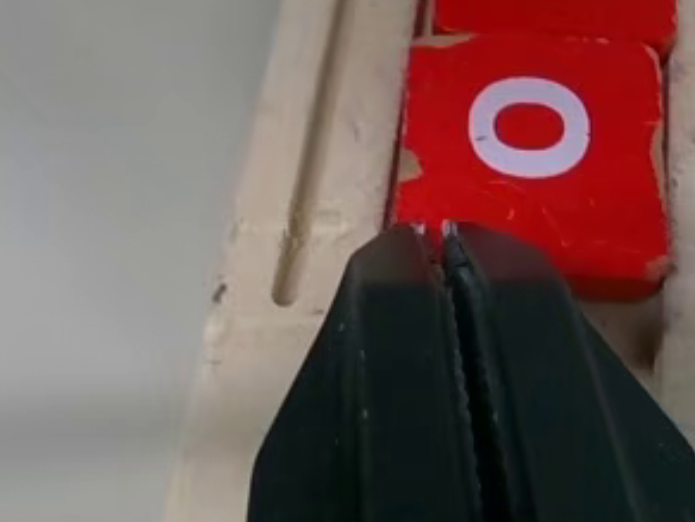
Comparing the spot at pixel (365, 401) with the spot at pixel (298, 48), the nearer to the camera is the spot at pixel (365, 401).
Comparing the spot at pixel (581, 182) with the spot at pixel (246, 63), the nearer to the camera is the spot at pixel (581, 182).
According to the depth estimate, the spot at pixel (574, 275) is 0.098 metres from the camera.
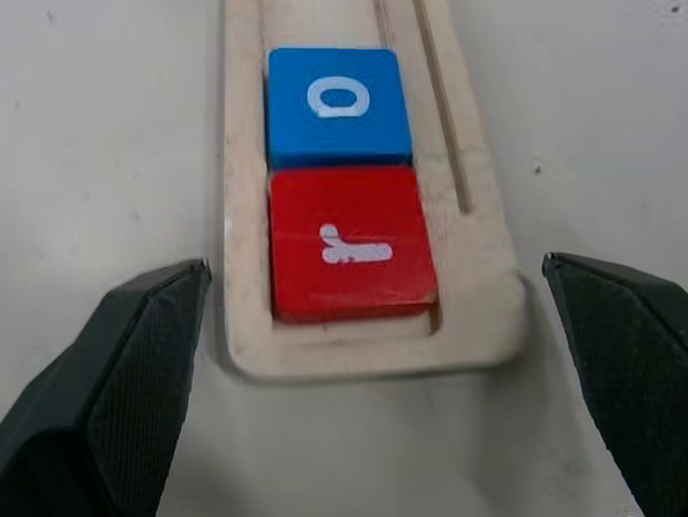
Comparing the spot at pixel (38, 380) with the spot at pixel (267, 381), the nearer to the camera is the spot at pixel (38, 380).
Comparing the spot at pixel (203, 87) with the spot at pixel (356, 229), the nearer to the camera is the spot at pixel (356, 229).
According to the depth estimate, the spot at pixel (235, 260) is 0.100 metres from the camera.
